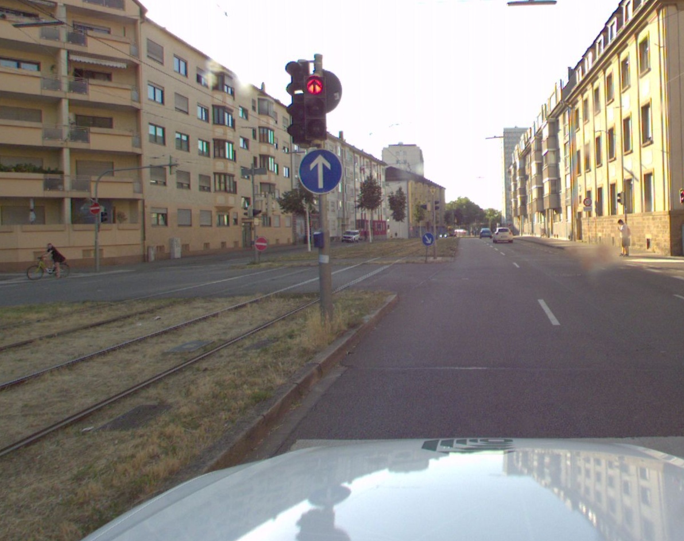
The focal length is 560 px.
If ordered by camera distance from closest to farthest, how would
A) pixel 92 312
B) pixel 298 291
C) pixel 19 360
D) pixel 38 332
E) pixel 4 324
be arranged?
1. pixel 19 360
2. pixel 38 332
3. pixel 4 324
4. pixel 92 312
5. pixel 298 291

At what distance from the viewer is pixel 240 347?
24.5 ft

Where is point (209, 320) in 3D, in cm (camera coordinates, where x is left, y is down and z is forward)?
(212, 82, 1040)

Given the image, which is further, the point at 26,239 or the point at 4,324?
the point at 26,239

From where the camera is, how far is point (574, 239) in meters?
42.5

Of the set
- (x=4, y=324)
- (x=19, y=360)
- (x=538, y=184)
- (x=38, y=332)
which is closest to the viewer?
(x=19, y=360)

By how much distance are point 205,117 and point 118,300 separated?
36376mm

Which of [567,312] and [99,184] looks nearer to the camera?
[567,312]

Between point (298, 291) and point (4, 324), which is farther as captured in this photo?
point (298, 291)

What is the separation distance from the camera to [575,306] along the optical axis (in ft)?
32.3

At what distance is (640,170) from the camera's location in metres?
25.9

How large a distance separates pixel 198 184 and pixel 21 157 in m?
12.4

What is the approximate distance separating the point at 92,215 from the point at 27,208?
24.1 ft

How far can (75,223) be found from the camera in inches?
1397

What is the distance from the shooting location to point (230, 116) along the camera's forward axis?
49.9 m

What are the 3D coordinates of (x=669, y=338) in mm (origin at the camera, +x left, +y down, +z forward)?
(-4317, 920, 6686)

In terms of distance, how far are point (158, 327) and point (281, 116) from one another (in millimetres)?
56635

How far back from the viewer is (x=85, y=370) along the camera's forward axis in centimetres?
697

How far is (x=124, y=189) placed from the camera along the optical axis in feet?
120

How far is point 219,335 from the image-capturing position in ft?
28.9

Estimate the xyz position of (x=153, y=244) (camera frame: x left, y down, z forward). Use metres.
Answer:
(11.83, -1.83, 40.25)

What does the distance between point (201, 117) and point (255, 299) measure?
37.7 metres

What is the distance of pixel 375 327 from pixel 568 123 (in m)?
40.5
